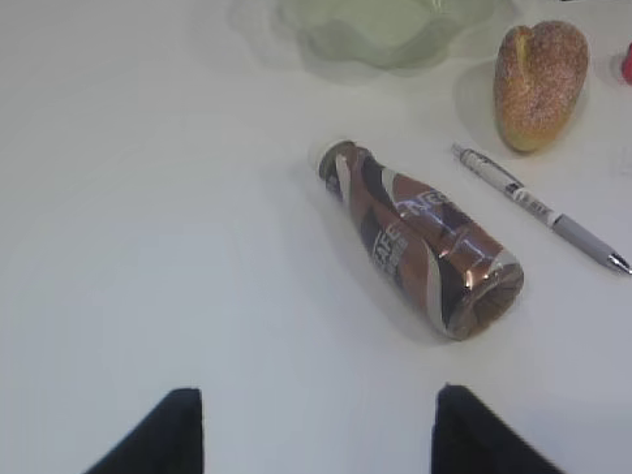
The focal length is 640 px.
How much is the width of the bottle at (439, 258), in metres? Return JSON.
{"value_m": 0.056}
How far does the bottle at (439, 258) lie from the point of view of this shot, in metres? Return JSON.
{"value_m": 0.345}
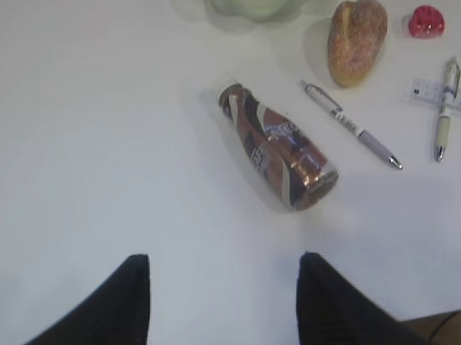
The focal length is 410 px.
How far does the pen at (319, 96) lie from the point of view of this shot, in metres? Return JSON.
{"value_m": 0.467}
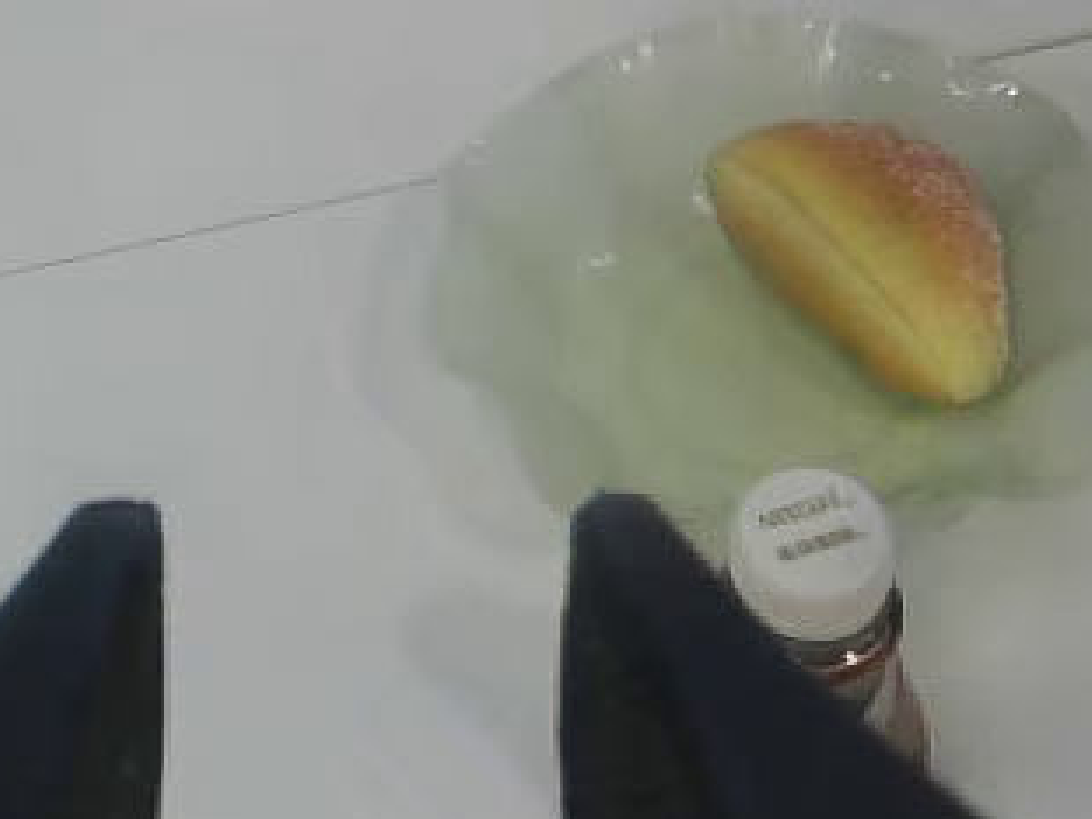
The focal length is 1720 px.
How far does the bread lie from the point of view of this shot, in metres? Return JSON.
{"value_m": 0.525}
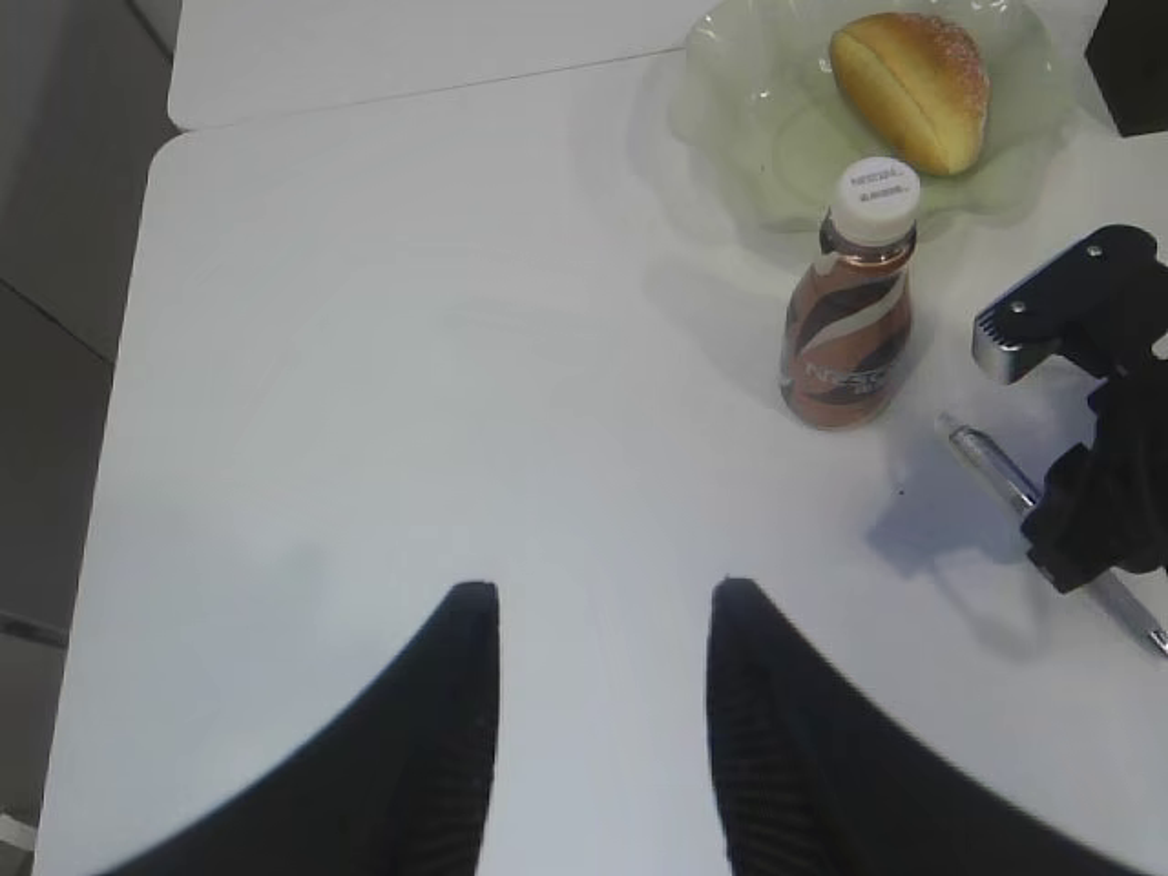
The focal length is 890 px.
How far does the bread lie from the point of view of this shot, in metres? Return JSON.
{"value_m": 0.500}
